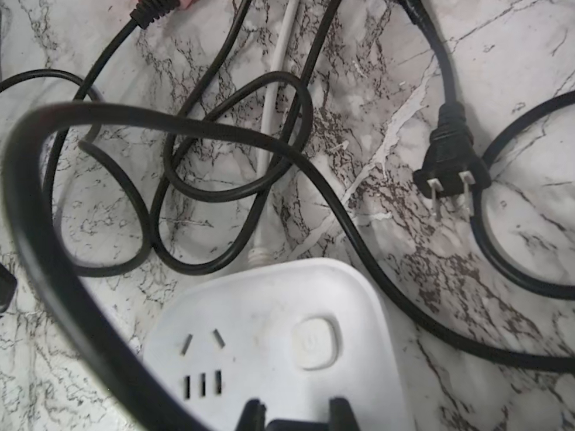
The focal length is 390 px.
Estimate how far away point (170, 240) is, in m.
0.209
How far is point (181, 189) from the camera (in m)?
0.202
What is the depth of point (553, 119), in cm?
16.8
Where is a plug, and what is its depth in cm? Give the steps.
Position in the image: (454, 173)
Endpoints: (413, 177), (475, 153)
Size in the image = sqrt((475 - 413)**2 + (177 - 153)**2) = 66 px
Real size ~ 2.5 cm
Distance = focal length * real size / size in the image = 390 * 2.5 / 66 = 14.8 cm
